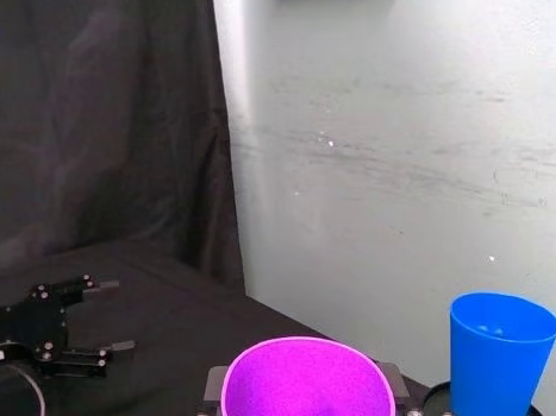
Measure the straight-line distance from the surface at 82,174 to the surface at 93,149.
4.8 centimetres

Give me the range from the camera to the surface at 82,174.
83.0 centimetres

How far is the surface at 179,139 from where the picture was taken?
92.6 centimetres

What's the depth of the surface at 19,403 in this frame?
45.8 centimetres

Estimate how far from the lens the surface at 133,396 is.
47.5 centimetres

